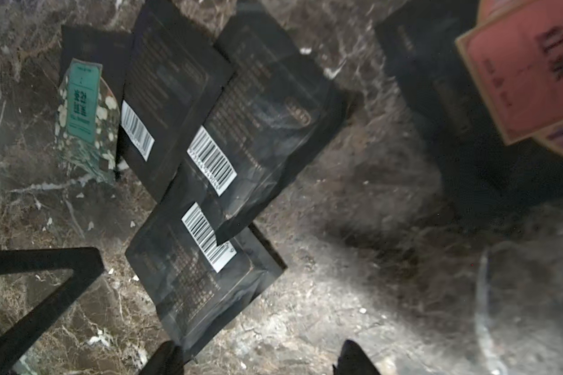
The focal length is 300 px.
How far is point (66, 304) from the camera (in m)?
0.150
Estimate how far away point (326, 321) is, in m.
0.140
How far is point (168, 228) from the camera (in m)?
0.183
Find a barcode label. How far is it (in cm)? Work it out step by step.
Position in the image: (218, 253)
Opposite edges: (189, 209), (226, 262)
Apparent size = √((226 - 189)² + (262 - 209)²) = 65 px
Real size ≈ 3.5 cm
Depth = focal length · real size / apparent size = 300 · 3.5 / 65 = 16.2 cm
